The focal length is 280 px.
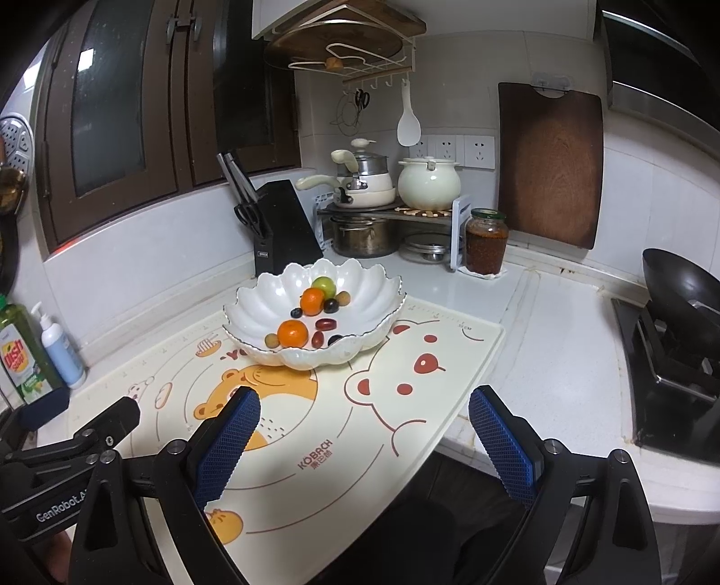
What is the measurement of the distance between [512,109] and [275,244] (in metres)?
0.663

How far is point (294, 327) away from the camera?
392mm

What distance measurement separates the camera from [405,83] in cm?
51.7

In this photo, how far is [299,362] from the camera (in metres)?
0.322

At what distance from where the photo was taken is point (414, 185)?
1.995ft

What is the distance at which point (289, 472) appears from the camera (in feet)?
0.787

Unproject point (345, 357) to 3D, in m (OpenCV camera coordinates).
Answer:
(-0.023, 0.059, 0.339)

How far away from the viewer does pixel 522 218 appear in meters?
0.591

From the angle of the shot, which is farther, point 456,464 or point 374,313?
point 374,313

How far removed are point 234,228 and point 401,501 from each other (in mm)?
664

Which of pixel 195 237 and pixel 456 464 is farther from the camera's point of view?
pixel 195 237

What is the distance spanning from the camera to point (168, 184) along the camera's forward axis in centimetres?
49.1

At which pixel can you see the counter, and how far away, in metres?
[558, 360], 0.345 metres

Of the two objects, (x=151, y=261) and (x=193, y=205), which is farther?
(x=193, y=205)

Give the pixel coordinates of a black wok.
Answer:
[679,287]

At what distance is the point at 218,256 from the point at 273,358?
0.422m

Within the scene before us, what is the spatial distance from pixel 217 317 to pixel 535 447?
0.578 metres

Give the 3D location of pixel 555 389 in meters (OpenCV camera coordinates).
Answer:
(0.258, 0.108, 0.300)

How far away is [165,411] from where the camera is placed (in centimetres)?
30.0
